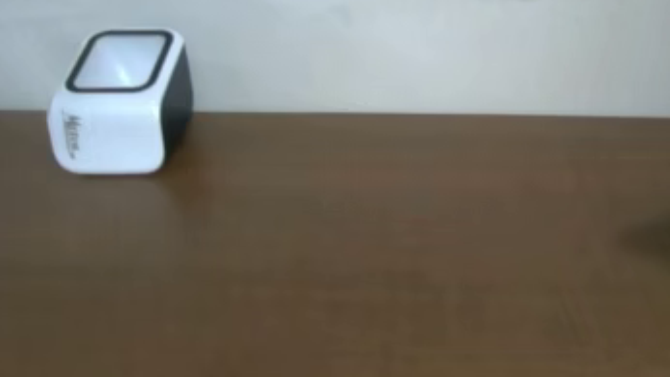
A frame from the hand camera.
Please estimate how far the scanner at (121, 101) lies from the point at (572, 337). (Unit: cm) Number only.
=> 38.4
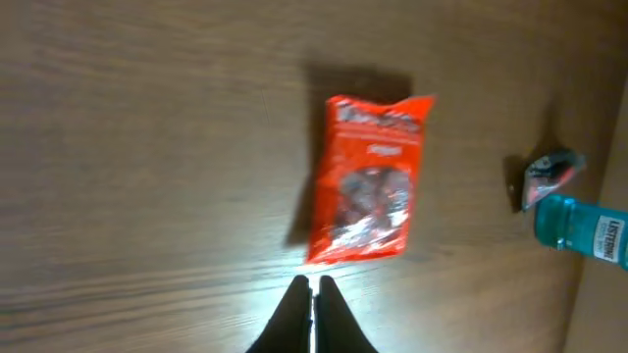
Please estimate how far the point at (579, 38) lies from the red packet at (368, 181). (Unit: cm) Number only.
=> 41.0
